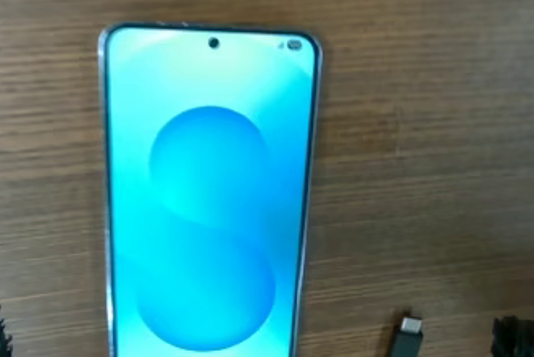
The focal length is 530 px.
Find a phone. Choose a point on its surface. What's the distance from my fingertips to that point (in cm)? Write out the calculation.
Where the fingertips would meet: pixel (255, 343), depth ≈ 9.5 cm
Phone: pixel (207, 86), depth ≈ 17.1 cm
Forward = object depth - fingertip depth = 17.1 - 9.5 = 7.6 cm
Right of the fingertips ≈ -1.7 cm
Down from the fingertips ≈ -5.7 cm
Total distance = √(forward² + right² + down²) = √(7.6² + (-1.7)² + (-5.7)²) = 9.7 cm
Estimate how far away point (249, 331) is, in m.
0.201
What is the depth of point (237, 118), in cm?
17.6
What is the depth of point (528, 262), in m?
0.221
